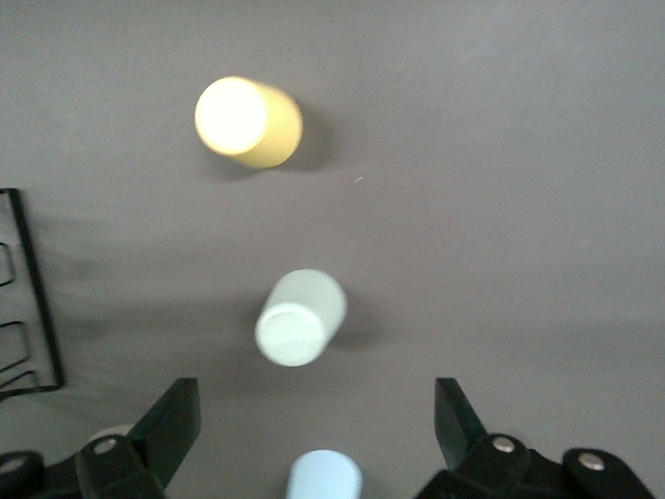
[INFO] depth at the point at 150,414: 0.12 meters
[INFO] depth reading for the point at 158,422: 0.12 meters
[INFO] the point at 647,186 depth (from camera): 0.36 meters
[INFO] nearest pick (the point at 60,106, the point at 268,482): The point at 60,106
[INFO] camera-to-point at 129,457 distance: 0.10 meters
[INFO] the point at 319,25 distance to camera: 0.36 meters
